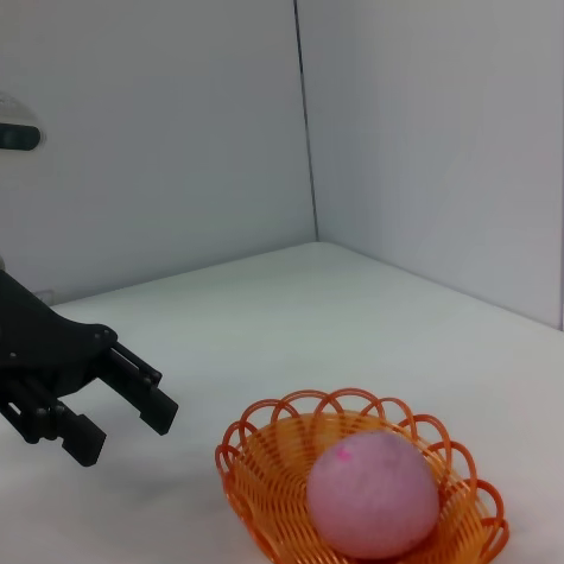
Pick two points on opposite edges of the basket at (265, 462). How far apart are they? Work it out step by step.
Real size ≈ 13.0 cm
Edges: (222, 479), (479, 479)
Apparent size = 479 − 222 = 257 px
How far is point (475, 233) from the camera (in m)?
0.663
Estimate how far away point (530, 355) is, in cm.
55.9
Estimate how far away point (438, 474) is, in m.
0.384
